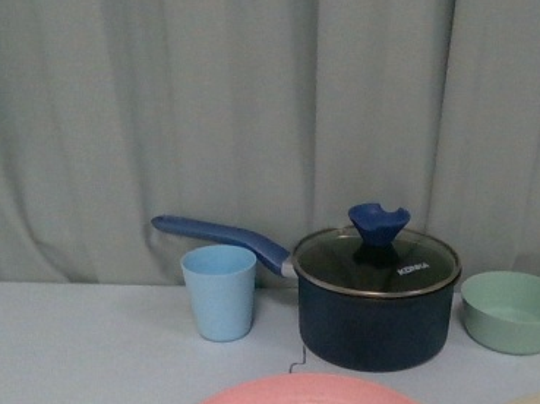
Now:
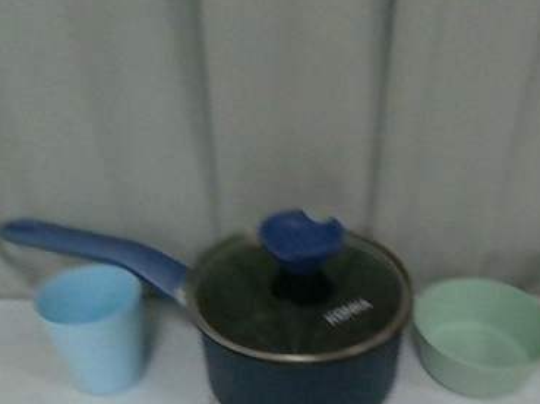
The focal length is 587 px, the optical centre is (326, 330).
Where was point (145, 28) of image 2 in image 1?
[277, 76]
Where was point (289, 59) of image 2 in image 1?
[373, 97]
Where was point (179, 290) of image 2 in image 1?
[283, 263]
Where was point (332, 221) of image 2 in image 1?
[401, 209]
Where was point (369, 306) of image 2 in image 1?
[428, 266]
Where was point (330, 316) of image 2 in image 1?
[398, 270]
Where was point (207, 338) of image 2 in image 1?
[304, 289]
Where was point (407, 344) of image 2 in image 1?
[455, 319]
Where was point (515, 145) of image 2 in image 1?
[536, 163]
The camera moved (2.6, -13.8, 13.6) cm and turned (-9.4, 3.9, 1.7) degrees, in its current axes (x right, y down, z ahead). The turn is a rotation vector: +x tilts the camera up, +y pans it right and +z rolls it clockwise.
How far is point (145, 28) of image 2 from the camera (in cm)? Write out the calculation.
In image 1: (277, 76)
Lens distortion: small
Corrected for the turn = (277, 76) rotated by (9.4, -3.9, -1.7) degrees = (220, -49)
Shift in y = -49 − 28 = -77 px
Pixels from centre = -49 − 330 = -379 px
Depth = (focal length × move down − pixels from centre × move ahead) ÷ shift = (587 × (-13.8) − (-379) × 13.6) ÷ (-77) = (-8100.6 − (-5154.4)) ÷ (-77) = -2946.2 ÷ (-77) = 38.3 cm
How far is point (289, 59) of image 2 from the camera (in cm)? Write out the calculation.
In image 1: (373, 97)
Lens distortion: small
Corrected for the turn = (373, 97) rotated by (9.4, -3.9, -1.7) degrees = (326, -23)
Shift in y = -23 − 59 = -82 px
Pixels from centre = -23 − 330 = -353 px
Depth = (focal length × move down − pixels from centre × move ahead) ÷ shift = (587 × (-13.8) − (-353) × 13.6) ÷ (-82) = (-8100.6 − (-4800.8)) ÷ (-82) = -3299.8 ÷ (-82) = 40.2 cm
